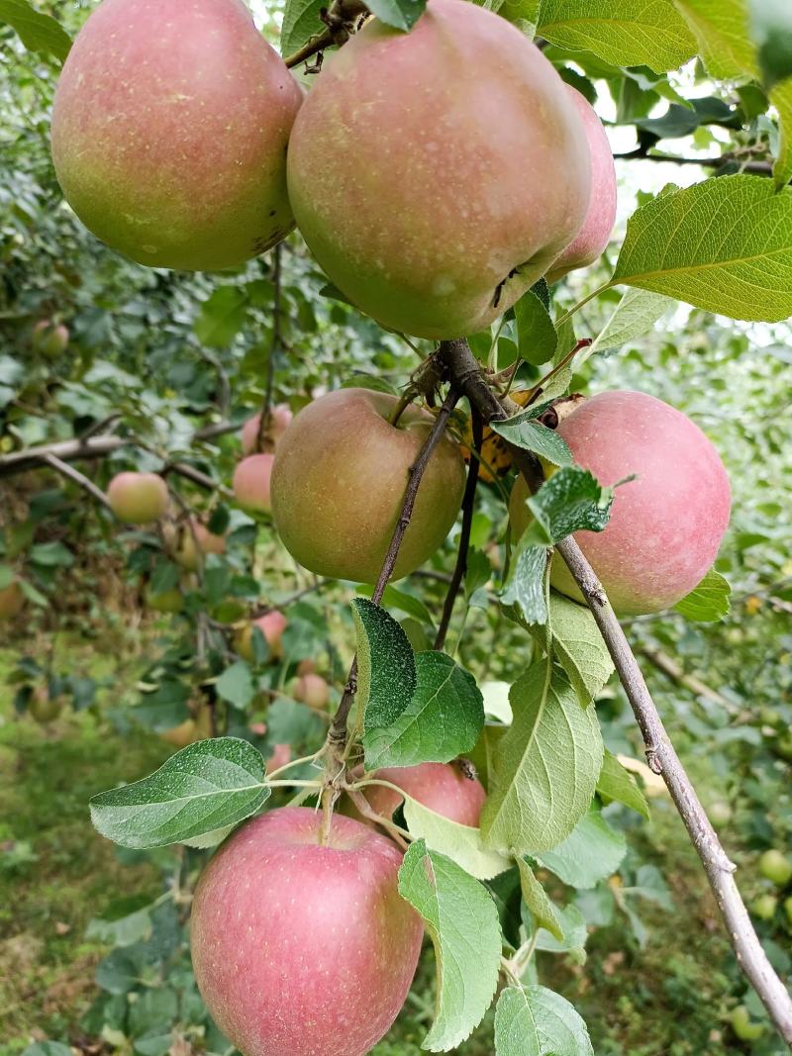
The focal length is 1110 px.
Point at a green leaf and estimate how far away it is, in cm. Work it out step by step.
Pixel: (454, 941)
Endpoints: (421, 839), (467, 1036)
Span in pixels = sqrt((467 - 421)^2 + (1036 - 839)^2) = 202 px
Actual span: about 6.0 cm
Distance = focal length * actual span / span in pixels = 1110 * 6.0 / 202 = 33.0 cm
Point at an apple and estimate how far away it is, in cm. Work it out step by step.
Pixel: (644, 505)
Endpoints: (630, 393), (654, 611)
Span in pixels = sqrt((654 - 630)^2 + (611 - 393)^2) = 219 px
Actual span: about 7.4 cm
Distance = focal length * actual span / span in pixels = 1110 * 7.4 / 219 = 37.5 cm
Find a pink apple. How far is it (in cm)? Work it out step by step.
Pixel: (598, 199)
Endpoints: (583, 266), (591, 106)
Span in pixels = sqrt((591 - 583)^2 + (266 - 106)^2) = 160 px
Actual span: about 5.6 cm
Distance = focal length * actual span / span in pixels = 1110 * 5.6 / 160 = 38.9 cm
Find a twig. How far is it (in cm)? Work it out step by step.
Pixel: (463, 532)
Endpoints: (441, 648), (476, 410)
Span in pixels = sqrt((476 - 441)^2 + (648 - 410)^2) = 241 px
Actual span: about 9.0 cm
Distance = focal length * actual span / span in pixels = 1110 * 9.0 / 241 = 41.5 cm
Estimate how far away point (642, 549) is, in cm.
37.0
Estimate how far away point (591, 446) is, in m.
0.38
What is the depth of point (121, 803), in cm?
34.1
